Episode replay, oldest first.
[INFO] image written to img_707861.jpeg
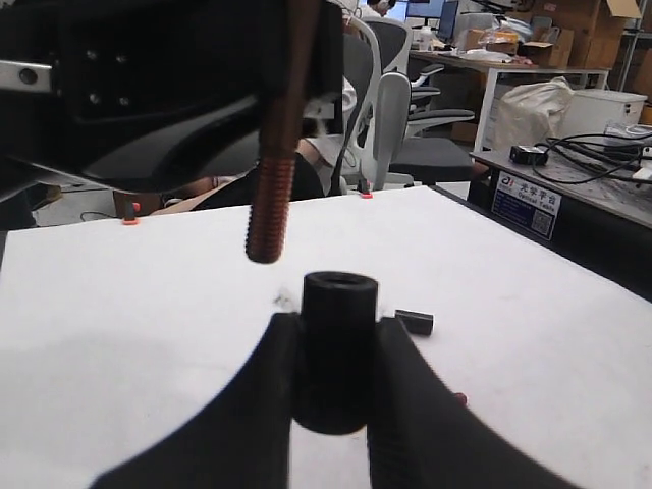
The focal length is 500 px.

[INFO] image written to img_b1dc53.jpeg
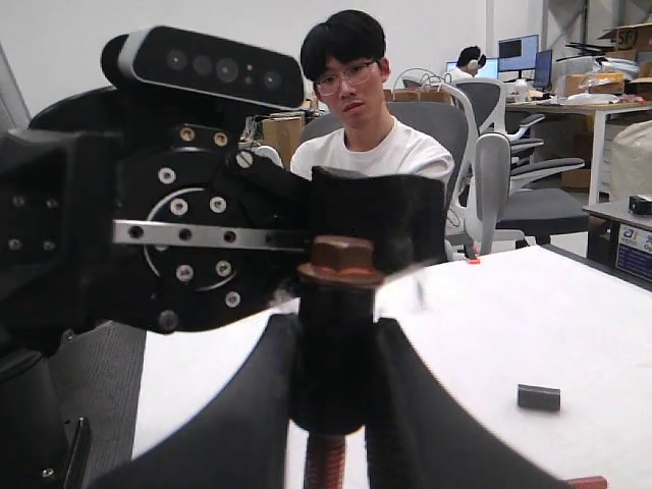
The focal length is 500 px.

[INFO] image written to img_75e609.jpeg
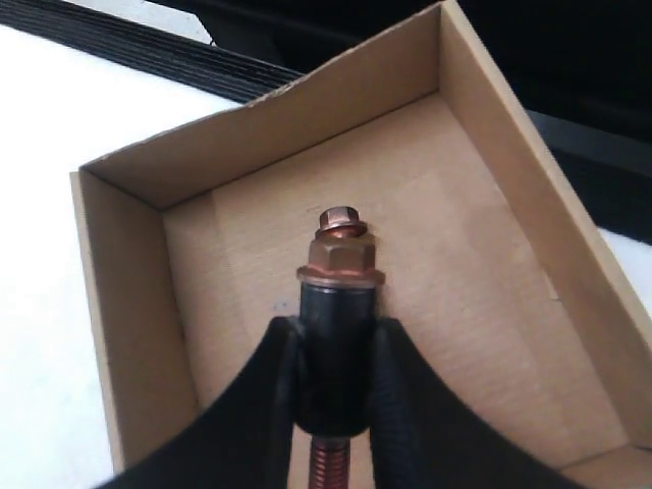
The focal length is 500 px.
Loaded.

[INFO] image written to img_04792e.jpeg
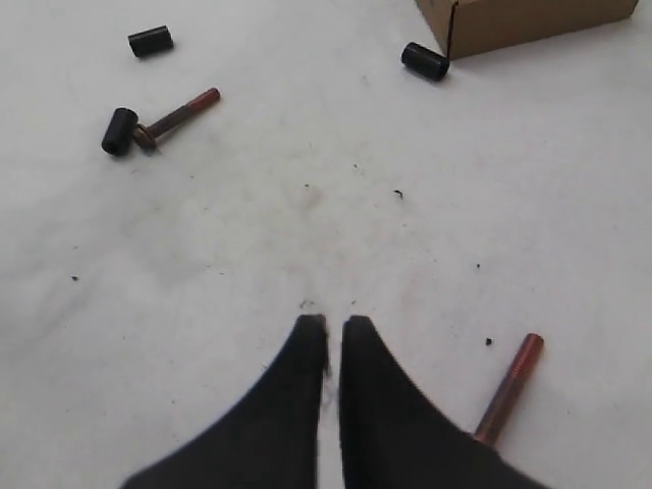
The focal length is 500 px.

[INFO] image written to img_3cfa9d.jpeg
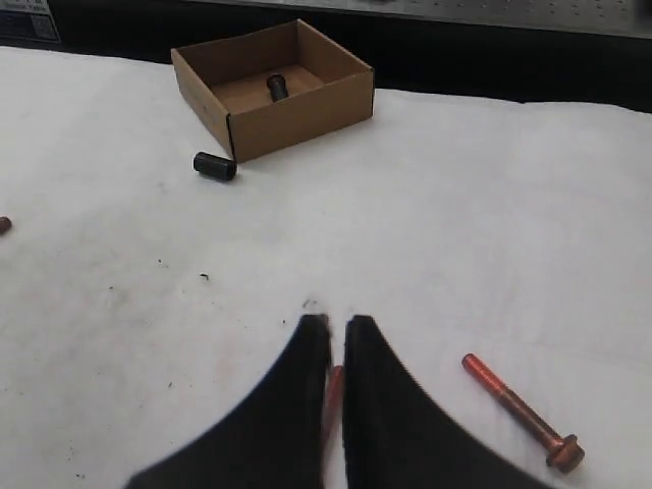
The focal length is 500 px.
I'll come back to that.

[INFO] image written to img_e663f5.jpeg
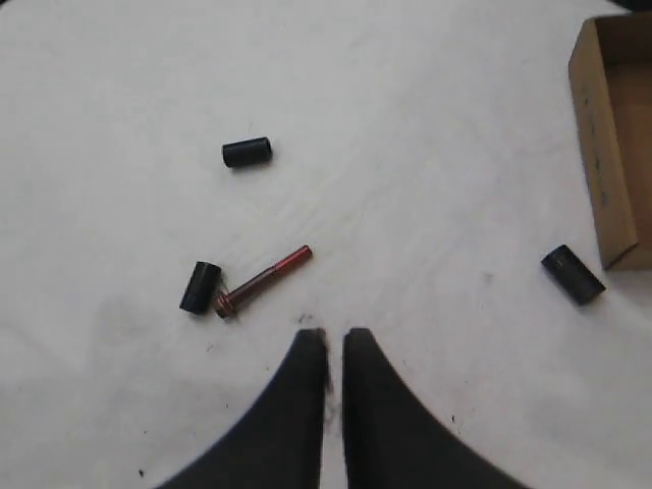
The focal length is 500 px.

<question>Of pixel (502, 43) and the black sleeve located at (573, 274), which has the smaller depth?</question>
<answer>the black sleeve located at (573, 274)</answer>
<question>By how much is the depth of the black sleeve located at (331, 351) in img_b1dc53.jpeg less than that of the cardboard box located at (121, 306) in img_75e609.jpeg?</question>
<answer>65 mm</answer>
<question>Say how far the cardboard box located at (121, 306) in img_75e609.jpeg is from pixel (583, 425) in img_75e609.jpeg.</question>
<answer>157 mm</answer>
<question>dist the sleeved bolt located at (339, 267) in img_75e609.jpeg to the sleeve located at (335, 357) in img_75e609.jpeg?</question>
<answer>20 mm</answer>
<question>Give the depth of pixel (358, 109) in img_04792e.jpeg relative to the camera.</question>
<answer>375 mm</answer>
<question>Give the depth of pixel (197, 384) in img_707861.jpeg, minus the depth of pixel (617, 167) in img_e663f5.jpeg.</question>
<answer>107 mm</answer>
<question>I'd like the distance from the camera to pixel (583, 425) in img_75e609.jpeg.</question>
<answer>159 mm</answer>
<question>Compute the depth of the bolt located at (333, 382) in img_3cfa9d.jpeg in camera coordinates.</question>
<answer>287 mm</answer>
